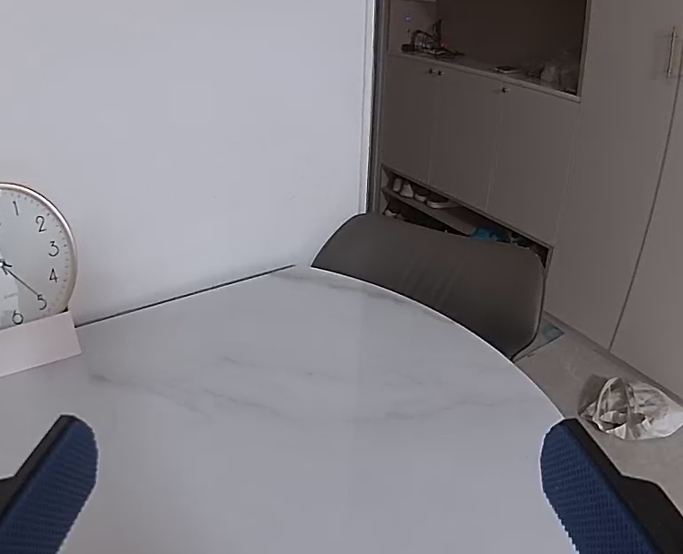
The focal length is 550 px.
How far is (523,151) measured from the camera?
2211 mm

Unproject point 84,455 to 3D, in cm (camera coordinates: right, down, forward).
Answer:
(-5.3, 3.8, 10.3)

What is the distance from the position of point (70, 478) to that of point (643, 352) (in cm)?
222.8

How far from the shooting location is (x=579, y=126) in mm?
1932

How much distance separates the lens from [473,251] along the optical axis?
1.064 m

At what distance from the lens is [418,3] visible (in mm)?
2695

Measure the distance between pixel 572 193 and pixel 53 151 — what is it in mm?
1886

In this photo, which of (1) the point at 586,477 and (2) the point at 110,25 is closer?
(1) the point at 586,477

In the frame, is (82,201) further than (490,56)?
No

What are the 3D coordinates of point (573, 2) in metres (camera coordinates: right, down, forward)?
(0.934, -1.094, 1.881)

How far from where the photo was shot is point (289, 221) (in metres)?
1.101

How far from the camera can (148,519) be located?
576 mm

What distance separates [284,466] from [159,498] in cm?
16.2

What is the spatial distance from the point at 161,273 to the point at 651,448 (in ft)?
5.438

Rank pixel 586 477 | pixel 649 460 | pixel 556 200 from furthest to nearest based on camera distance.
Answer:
pixel 556 200
pixel 649 460
pixel 586 477

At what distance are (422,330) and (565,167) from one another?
4.702 feet

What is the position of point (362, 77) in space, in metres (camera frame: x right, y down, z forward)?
(0.043, -0.395, 1.050)

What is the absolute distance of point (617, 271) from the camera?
196.3 cm

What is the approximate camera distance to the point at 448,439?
0.720 m

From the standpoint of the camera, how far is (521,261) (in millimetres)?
1018

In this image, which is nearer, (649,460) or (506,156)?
(649,460)

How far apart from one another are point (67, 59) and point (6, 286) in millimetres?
366

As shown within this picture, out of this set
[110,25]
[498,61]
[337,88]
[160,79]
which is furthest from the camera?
[498,61]
